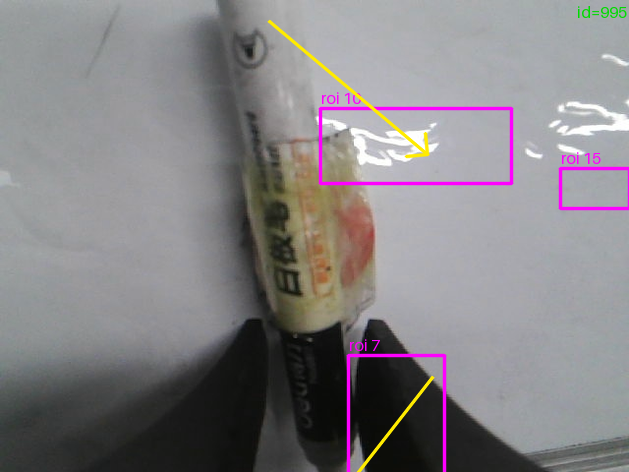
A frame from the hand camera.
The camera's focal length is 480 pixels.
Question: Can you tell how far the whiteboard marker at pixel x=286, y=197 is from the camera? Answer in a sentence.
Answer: The whiteboard marker at pixel x=286, y=197 sits about 9.2 centimetres away.

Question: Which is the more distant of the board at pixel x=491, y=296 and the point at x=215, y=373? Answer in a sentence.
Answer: The board at pixel x=491, y=296 is the farther one.

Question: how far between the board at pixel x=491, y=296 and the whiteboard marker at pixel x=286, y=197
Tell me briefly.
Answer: Just about 7.6 centimetres.

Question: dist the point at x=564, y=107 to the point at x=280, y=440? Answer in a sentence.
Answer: It's about 11.9 centimetres.

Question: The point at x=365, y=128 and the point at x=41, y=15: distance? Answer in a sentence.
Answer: They're about 7.7 centimetres apart.

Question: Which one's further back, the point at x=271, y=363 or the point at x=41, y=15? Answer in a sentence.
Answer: The farther one is the point at x=271, y=363.

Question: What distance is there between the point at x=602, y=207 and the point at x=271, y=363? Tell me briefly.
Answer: About 10.1 centimetres, straight-line.

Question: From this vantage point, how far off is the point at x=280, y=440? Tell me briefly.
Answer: Depth: 13.6 centimetres.

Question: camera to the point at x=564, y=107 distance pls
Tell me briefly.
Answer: Looks like 12.9 centimetres.

